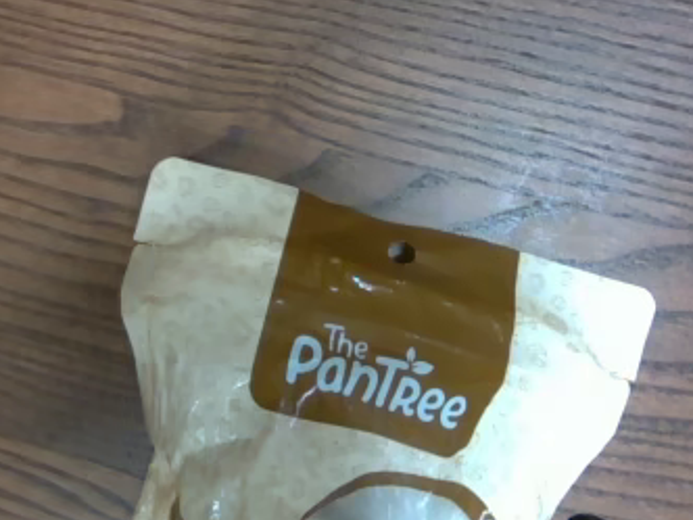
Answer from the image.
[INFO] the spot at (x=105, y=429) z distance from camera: 21.8 centimetres
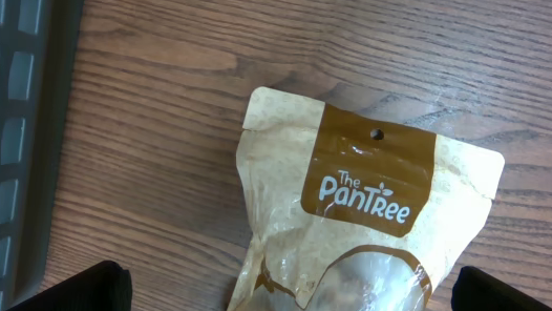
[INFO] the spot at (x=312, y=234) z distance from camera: 18.2 centimetres
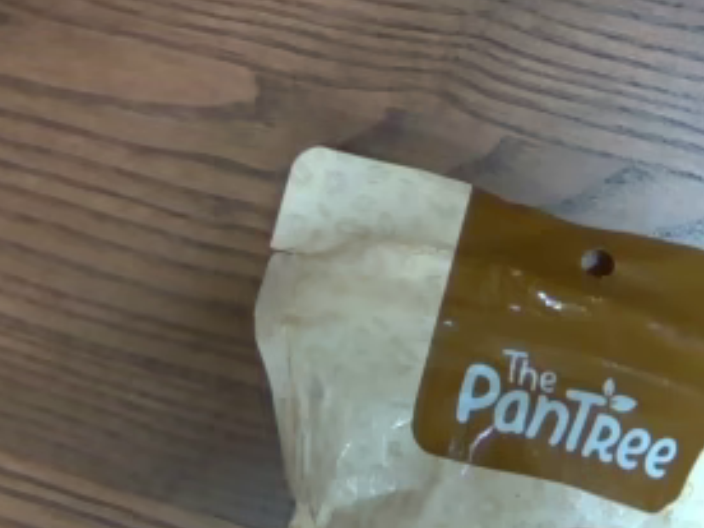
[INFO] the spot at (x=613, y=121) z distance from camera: 21.0 centimetres
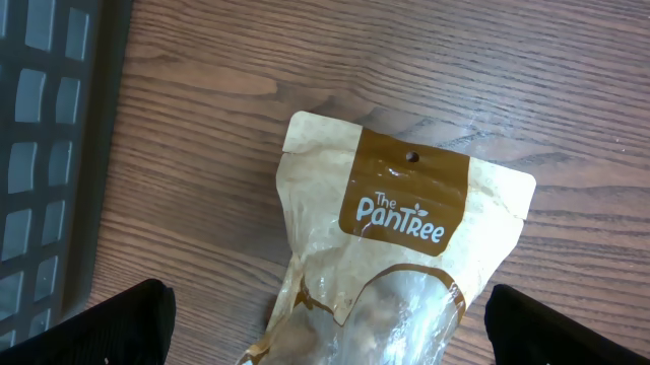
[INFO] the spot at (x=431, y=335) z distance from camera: 20.5 centimetres
